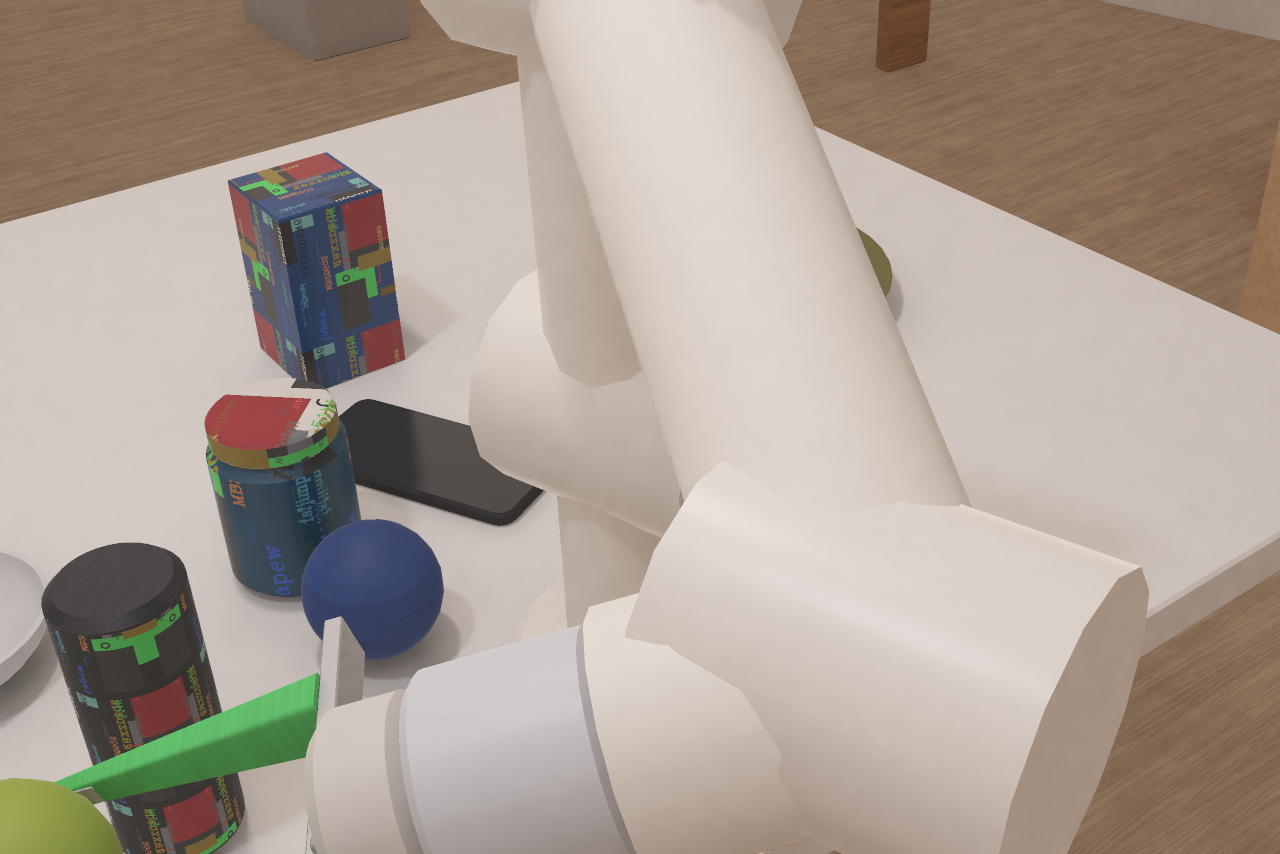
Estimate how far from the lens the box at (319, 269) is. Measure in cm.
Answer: 89.1 centimeters
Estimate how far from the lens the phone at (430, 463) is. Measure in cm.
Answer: 84.6 centimeters
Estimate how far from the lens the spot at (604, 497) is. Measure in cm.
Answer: 58.2 centimeters
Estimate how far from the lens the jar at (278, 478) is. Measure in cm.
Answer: 71.9 centimeters
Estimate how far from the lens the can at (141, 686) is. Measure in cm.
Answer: 56.4 centimeters
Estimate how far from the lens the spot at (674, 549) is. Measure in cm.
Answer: 37.1 centimeters
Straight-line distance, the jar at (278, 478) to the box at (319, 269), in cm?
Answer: 20.9 centimeters
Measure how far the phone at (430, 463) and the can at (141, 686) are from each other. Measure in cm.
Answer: 30.0 centimeters
